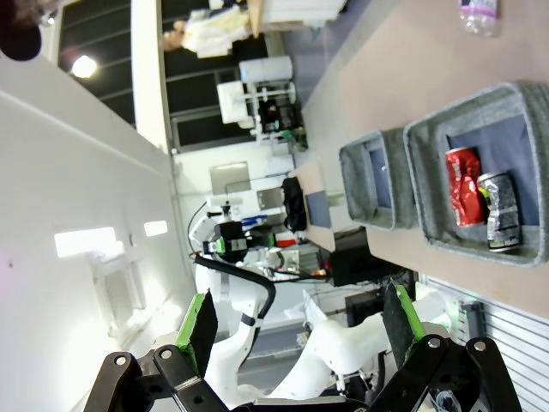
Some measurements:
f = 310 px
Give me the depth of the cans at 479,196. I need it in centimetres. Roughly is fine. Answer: 42 cm from the camera.
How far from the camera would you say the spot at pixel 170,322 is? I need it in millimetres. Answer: Somewhere near 3825 mm.
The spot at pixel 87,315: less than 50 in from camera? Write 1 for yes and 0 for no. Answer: 0
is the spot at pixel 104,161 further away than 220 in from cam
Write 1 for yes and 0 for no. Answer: 0
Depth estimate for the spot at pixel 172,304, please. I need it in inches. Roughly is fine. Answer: Estimated at 164 in.
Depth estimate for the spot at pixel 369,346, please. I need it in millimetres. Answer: Roughly 744 mm from the viewpoint.
